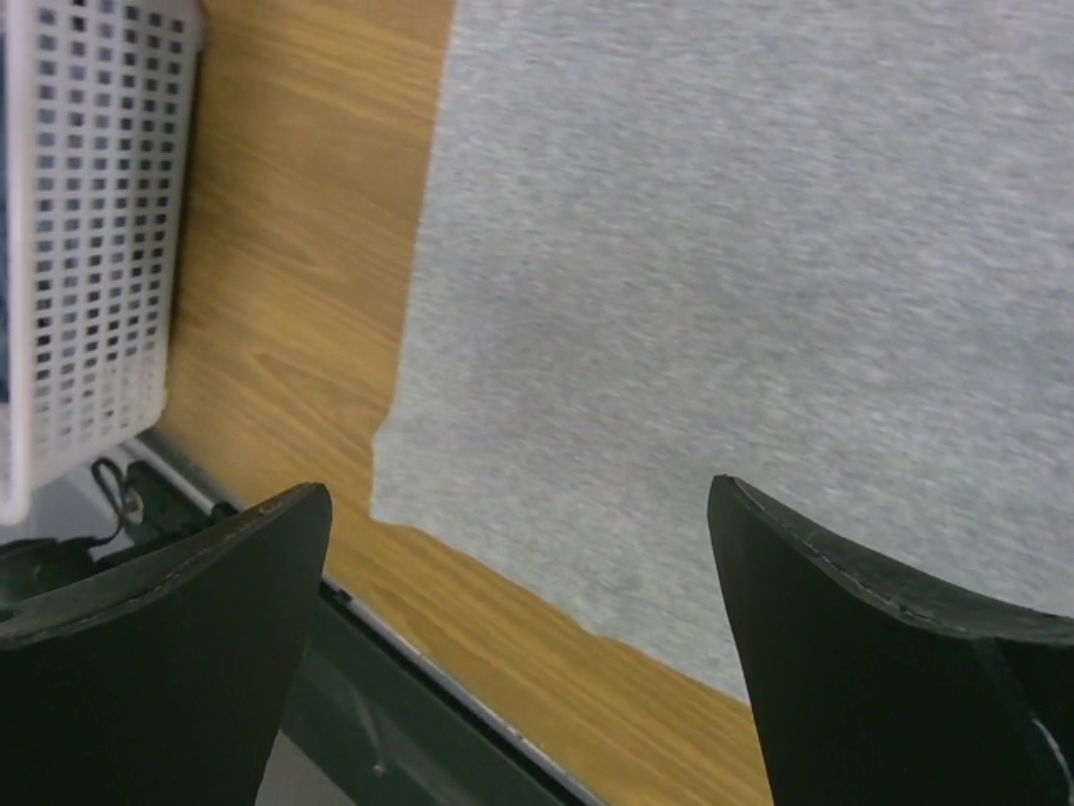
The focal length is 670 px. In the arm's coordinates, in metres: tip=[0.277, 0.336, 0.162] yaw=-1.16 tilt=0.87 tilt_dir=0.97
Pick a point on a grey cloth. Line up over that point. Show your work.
Grey cloth: pixel (755, 242)
Going straight down, the gripper lands at: (705, 409)
Gap right in the picture ≈ 0.018 m
Gap up in the picture ≈ 0.062 m
Picture right, in the arm's axes = (cos(yaw), sin(yaw)) = (cos(-1.16), sin(-1.16)) = (0.399, -0.917)
Picture up, in the arm's axes = (-sin(yaw), cos(yaw)) = (0.917, 0.399)
Move = gap right · picture right + gap up · picture up = 0.018 · (0.399, -0.917) + 0.062 · (0.917, 0.399) = (0.064, 0.008) m
Target = tip + move = (0.277, 0.336) + (0.064, 0.008) = (0.341, 0.344) m
Length of the move = √(0.064² + 0.008²) = 0.064 m
Lined up before the move (within 0.02 m)? 0.064 ≥ 0.02, so no
